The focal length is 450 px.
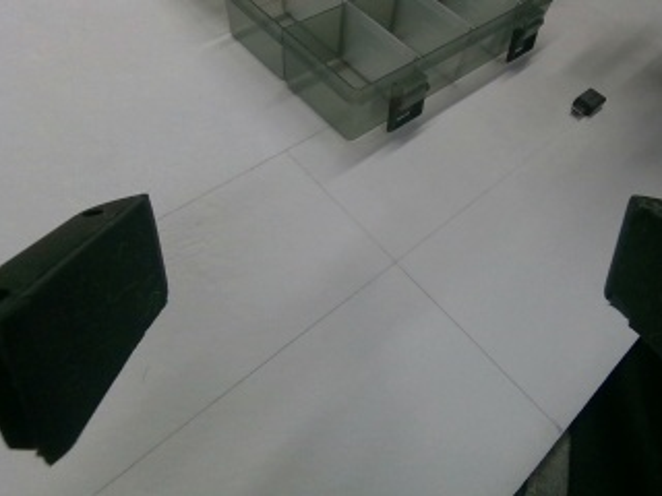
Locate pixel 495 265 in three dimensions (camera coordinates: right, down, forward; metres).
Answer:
(0.087, 0.009, 0.232)

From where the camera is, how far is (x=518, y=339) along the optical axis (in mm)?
211

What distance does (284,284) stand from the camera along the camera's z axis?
0.218 m

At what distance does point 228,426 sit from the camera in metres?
0.184

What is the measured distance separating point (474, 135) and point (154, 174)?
191 millimetres

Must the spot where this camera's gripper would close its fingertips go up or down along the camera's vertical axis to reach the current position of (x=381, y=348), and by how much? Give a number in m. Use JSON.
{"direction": "down", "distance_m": 0.051}

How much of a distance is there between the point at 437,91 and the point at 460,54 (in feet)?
0.097

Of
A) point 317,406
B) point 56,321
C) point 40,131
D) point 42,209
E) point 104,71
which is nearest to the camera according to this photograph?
point 56,321

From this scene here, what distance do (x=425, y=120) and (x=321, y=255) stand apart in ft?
0.391

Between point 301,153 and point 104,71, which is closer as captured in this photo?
point 301,153

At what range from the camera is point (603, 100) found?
0.294 meters

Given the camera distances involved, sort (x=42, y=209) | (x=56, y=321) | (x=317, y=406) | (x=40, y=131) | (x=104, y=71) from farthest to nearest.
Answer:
(x=104, y=71)
(x=40, y=131)
(x=42, y=209)
(x=317, y=406)
(x=56, y=321)

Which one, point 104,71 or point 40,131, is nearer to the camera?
point 40,131

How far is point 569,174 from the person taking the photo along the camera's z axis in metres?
0.268

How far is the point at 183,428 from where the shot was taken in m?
0.182

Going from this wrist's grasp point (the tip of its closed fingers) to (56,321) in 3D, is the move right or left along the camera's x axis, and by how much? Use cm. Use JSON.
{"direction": "left", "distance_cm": 4.9}

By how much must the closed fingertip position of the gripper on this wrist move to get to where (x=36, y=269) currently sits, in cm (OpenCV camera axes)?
(-5.2, 0.8, -4.2)

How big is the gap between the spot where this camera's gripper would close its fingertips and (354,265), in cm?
12.0

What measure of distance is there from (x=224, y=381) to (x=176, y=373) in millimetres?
20

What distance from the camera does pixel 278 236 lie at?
231mm

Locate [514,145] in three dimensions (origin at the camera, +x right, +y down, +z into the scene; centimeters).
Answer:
(11.6, -6.5, 27.7)

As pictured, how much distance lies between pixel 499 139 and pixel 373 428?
0.634 feet

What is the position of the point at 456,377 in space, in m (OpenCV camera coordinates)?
(0.057, 0.059, 0.200)

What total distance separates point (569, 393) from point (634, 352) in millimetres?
45

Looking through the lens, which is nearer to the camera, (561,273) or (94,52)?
(561,273)

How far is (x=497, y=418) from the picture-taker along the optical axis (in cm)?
19.2

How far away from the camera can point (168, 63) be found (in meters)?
0.292
